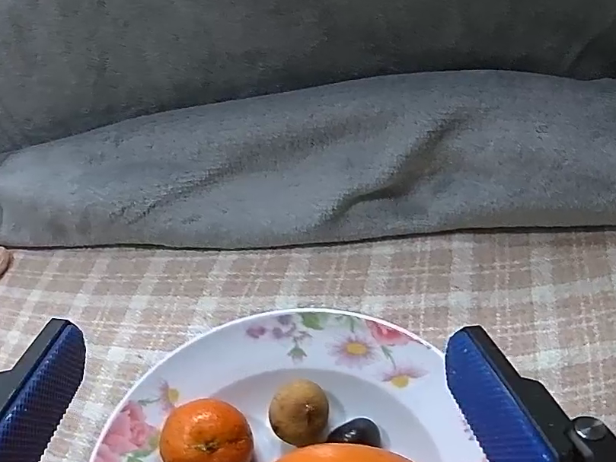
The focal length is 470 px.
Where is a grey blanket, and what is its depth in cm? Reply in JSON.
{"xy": [396, 154], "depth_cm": 24.4}
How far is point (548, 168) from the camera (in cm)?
21.1
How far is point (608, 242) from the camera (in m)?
0.211
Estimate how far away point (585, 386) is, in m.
0.166
